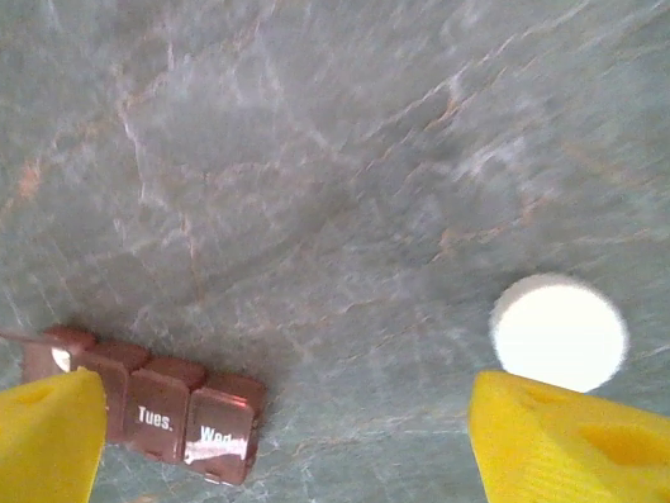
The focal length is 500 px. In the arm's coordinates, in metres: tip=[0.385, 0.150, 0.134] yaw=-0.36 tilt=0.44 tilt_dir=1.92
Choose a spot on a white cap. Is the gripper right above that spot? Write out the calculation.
White cap: at (560, 333)
Spot straight below the gripper: (367, 262)
Gap right in the picture ~ 0.069 m
Gap up in the picture ~ -0.018 m
Picture right, in the arm's axes = (cos(yaw), sin(yaw)) = (cos(-0.36), sin(-0.36)) = (0.936, -0.352)
Picture up, in the arm's axes = (-sin(yaw), cos(yaw)) = (0.352, 0.936)
Move = gap right * picture right + gap up * picture up = 0.069 * (0.936, -0.352) + (-0.018) * (0.352, 0.936) = (0.058, -0.041) m
Goal = tip + move = (0.385, 0.150) + (0.058, -0.041) = (0.443, 0.109) m
Length of the move = sqrt(0.058**2 + (-0.041)**2) = 0.071 m
Lined up (within 0.02 m)? 0.071 >= 0.02, so no
